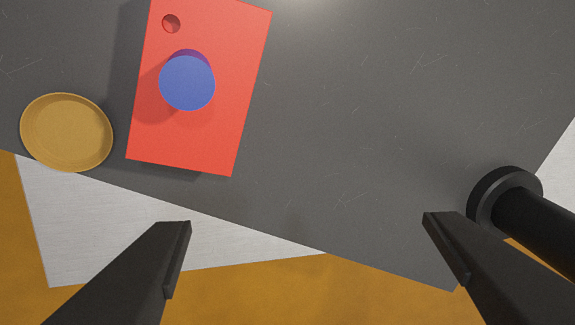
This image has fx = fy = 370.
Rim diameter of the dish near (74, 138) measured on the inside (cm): 6.4
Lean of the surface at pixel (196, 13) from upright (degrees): 90
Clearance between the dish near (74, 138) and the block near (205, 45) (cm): 1.9
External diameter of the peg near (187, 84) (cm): 2.9
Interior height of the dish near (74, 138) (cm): 0.8
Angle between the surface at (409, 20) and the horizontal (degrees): 0
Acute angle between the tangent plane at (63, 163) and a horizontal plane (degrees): 50
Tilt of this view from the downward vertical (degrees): 25
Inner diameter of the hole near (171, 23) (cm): 1.1
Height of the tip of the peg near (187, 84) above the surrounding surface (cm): 5.1
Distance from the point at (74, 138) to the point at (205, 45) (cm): 15.0
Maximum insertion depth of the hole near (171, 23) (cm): 1.3
